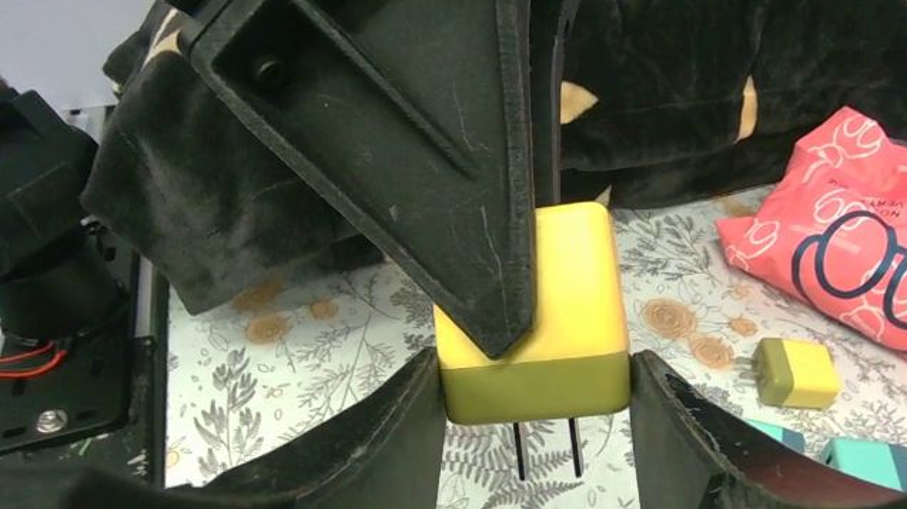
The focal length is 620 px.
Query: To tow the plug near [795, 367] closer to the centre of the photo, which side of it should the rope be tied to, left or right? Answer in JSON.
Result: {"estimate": "left"}
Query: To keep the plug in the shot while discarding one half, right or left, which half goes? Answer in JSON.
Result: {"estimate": "left"}
